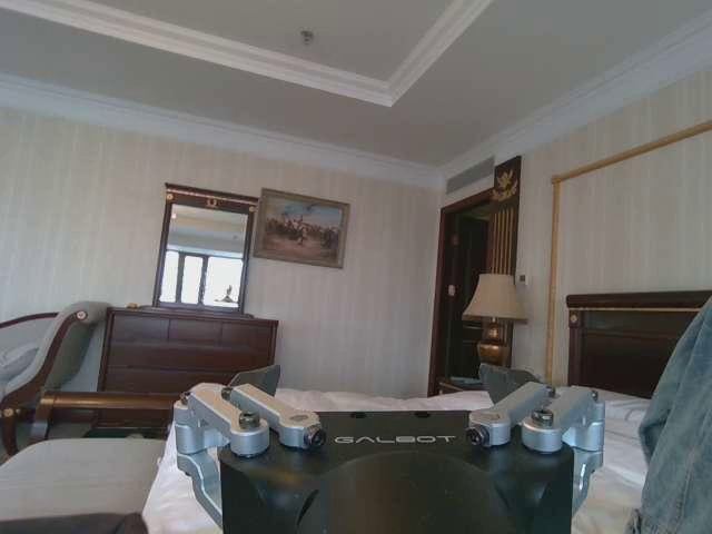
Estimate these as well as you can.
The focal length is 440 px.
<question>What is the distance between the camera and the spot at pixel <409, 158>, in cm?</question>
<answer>417.1 centimetres</answer>
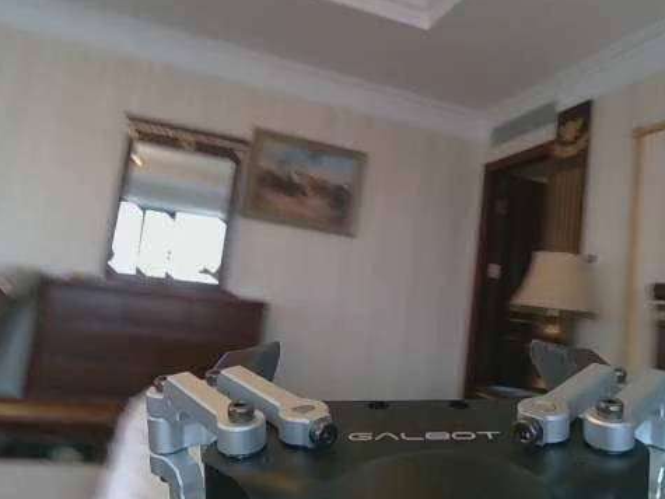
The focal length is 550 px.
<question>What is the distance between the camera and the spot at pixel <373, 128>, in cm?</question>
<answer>395.4 centimetres</answer>
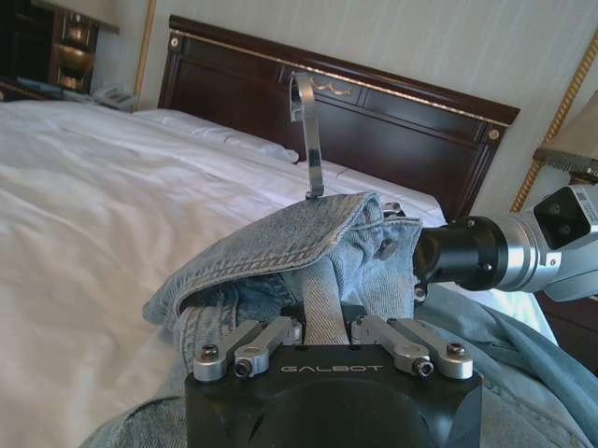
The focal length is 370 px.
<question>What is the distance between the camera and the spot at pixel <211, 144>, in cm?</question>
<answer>132.1 centimetres</answer>
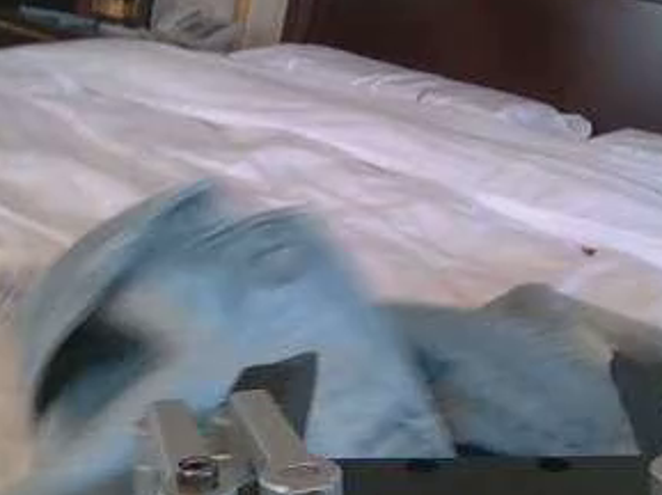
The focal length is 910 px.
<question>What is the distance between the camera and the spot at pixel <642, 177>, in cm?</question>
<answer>128.3 centimetres</answer>
